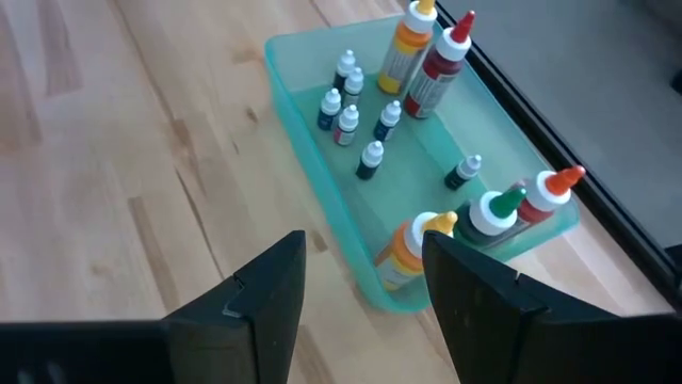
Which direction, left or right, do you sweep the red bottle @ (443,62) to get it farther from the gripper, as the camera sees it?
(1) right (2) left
1

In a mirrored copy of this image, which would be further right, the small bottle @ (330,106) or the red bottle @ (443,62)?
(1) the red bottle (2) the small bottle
2

